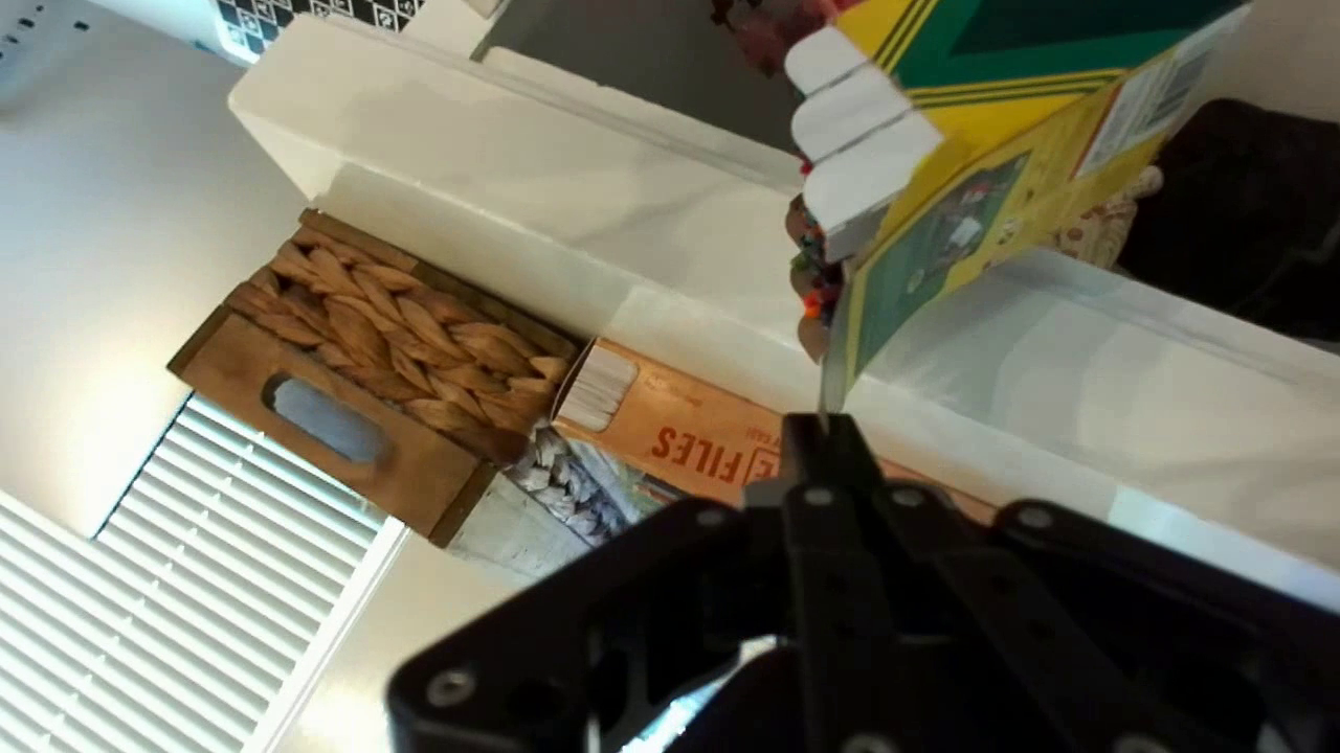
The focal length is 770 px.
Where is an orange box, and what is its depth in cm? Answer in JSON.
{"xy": [682, 430], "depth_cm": 37.0}
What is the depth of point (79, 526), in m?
0.526
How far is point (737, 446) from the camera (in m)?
0.366
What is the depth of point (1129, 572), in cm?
10.6
